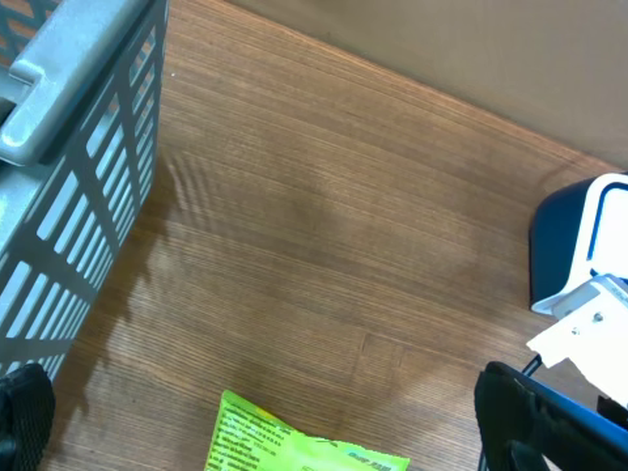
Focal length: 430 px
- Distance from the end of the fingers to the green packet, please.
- 246mm
